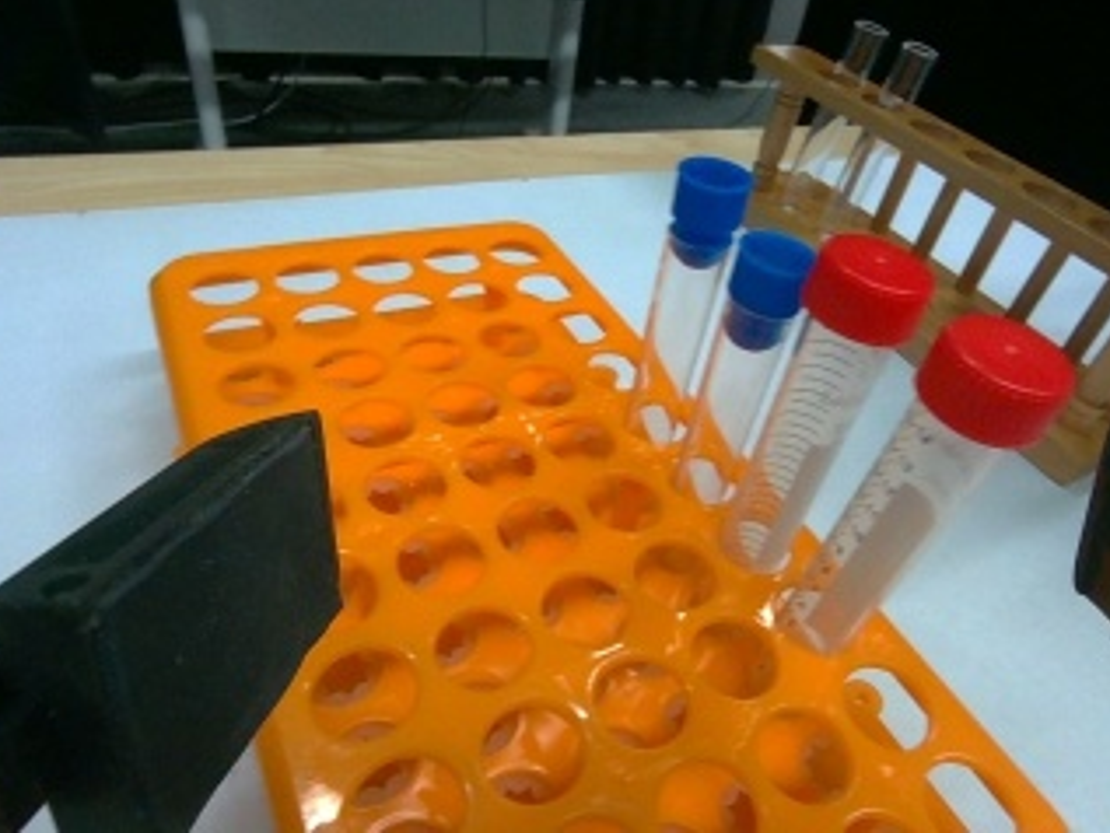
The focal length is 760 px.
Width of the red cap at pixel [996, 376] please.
Around 2.0cm, I'd say.
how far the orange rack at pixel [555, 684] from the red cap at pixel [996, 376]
About 9.4cm apart.
